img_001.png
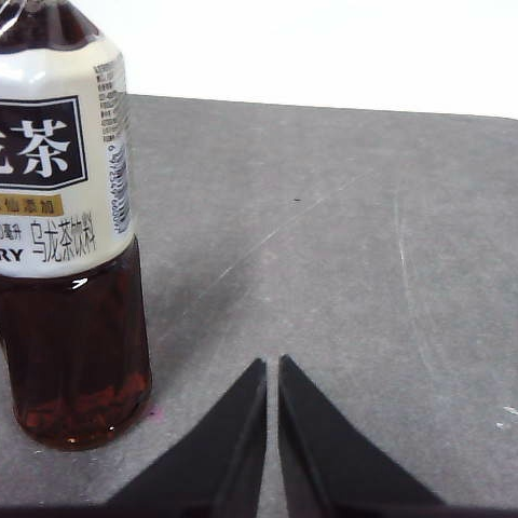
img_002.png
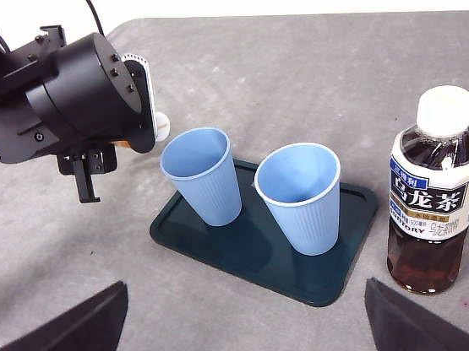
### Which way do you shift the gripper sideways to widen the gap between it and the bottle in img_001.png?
right

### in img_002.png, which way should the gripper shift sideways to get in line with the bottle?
right

